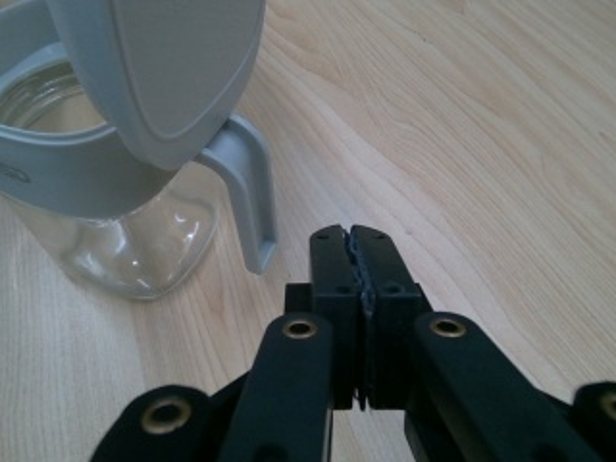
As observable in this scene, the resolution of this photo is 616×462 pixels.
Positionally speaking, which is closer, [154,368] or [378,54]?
[154,368]

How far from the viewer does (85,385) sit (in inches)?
7.12

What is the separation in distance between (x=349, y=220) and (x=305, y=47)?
0.174 meters

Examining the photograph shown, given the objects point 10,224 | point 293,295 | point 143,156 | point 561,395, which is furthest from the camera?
point 10,224

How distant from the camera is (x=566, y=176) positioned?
279mm

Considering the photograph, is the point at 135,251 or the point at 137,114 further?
the point at 135,251

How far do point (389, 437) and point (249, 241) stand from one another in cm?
10.4

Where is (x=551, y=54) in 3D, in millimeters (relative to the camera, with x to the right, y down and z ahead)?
(214, -155, 363)

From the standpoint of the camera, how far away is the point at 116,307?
7.95 inches

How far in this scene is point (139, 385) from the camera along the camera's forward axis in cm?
18.3

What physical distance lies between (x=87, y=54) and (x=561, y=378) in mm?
230

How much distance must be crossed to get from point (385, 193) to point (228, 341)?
129mm

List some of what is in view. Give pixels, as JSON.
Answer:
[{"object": "jar", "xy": [97, 222]}]

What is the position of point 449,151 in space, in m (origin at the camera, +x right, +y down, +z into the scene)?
(0.096, -0.054, 0.283)

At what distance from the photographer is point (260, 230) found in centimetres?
19.6

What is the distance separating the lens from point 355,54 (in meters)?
0.338

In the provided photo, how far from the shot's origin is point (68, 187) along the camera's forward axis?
5.36 inches

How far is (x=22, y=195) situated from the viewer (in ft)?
0.486
